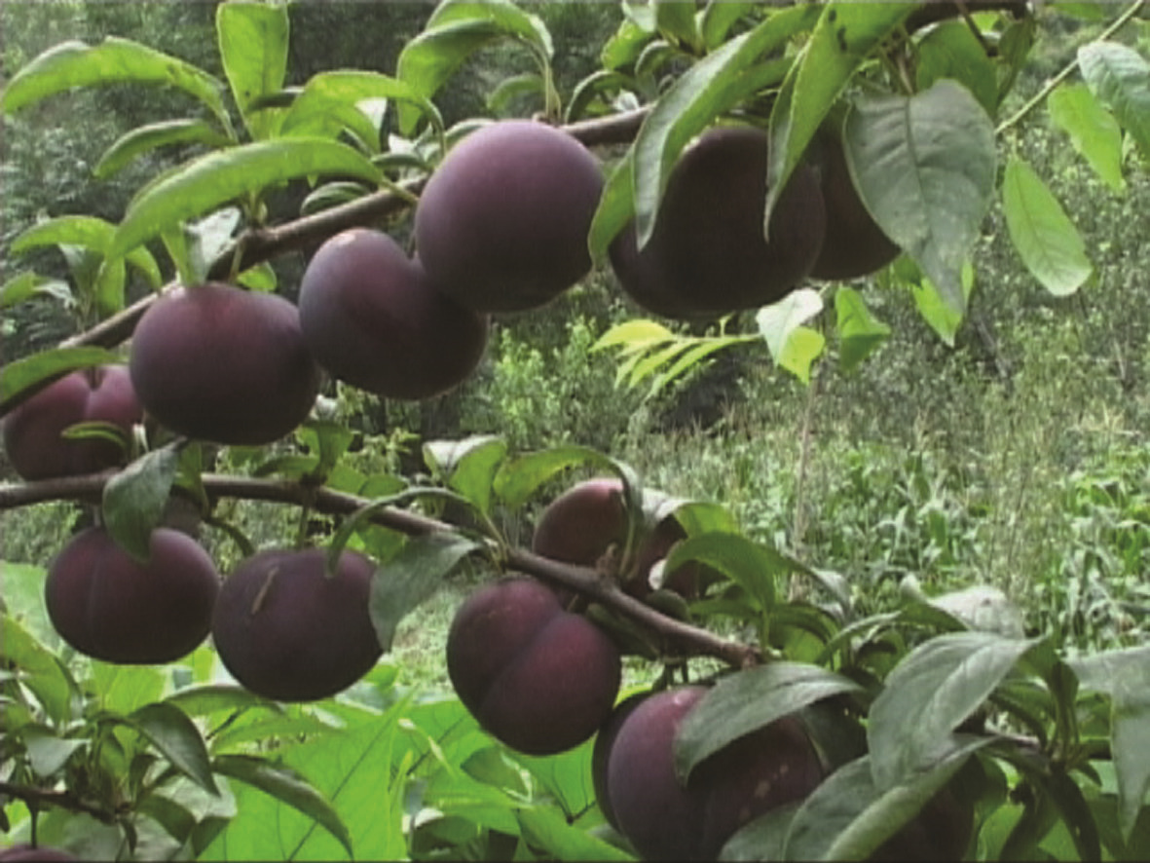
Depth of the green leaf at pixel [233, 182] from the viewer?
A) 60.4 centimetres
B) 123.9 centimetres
A) 60.4 centimetres

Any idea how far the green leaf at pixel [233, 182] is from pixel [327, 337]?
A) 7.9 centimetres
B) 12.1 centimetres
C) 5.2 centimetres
C) 5.2 centimetres

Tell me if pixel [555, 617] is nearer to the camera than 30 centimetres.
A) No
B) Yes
A) No

